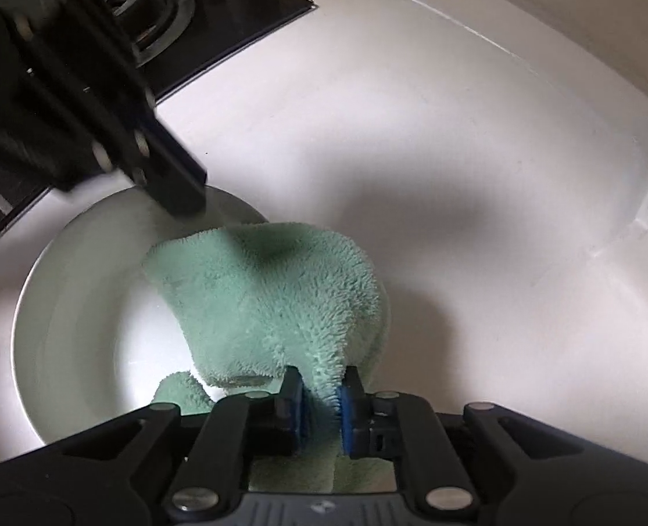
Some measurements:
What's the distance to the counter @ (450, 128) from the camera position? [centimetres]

Around 35.5 cm

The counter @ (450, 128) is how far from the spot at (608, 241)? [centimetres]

Around 16.5 cm

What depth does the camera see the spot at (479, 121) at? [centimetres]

Around 35.8 cm

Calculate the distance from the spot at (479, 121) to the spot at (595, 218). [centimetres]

Around 13.1 cm

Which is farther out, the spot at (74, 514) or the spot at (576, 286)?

The spot at (576, 286)

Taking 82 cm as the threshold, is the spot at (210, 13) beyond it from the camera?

No

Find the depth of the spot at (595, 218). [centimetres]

Around 31.8 cm

